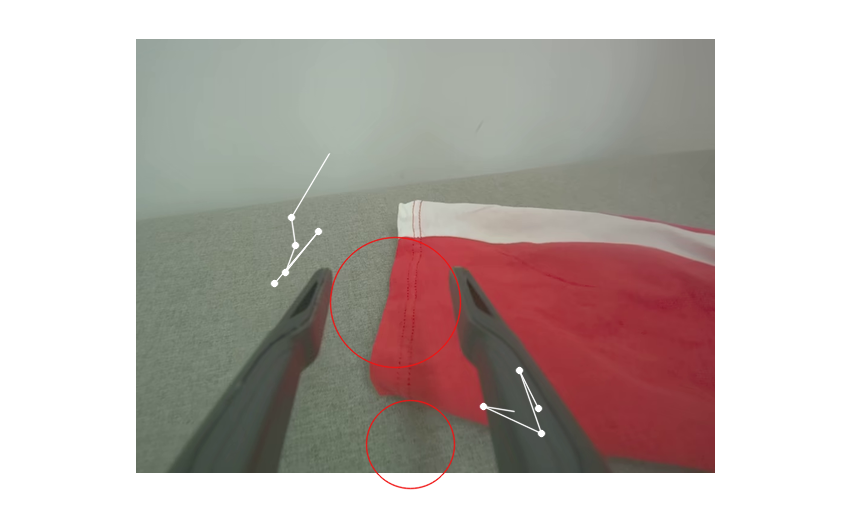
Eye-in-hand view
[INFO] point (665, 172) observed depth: 44 cm
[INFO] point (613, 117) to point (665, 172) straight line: 16 cm
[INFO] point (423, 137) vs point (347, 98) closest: Point (347, 98)
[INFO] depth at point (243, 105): 33 cm
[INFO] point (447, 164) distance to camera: 49 cm
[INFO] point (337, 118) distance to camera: 38 cm
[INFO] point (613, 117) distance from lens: 54 cm
